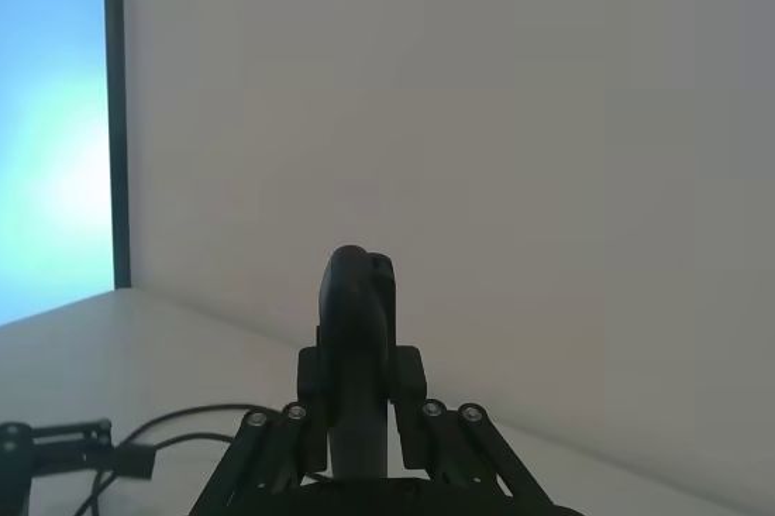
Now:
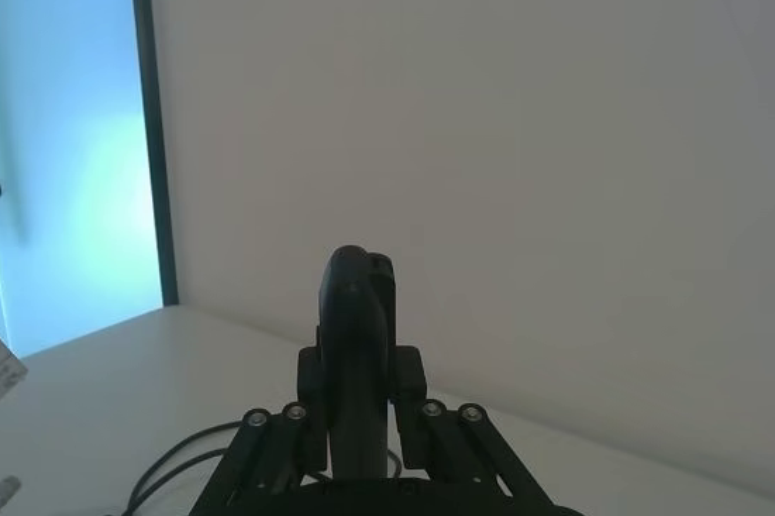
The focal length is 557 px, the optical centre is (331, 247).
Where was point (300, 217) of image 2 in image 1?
[265, 210]
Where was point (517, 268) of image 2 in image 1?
[474, 274]
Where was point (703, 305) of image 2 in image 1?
[638, 317]
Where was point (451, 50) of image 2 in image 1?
[428, 62]
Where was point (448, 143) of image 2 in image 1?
[418, 150]
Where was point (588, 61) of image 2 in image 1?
[554, 87]
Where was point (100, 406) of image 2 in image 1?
[56, 390]
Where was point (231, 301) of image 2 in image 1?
[187, 287]
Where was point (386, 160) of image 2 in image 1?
[356, 161]
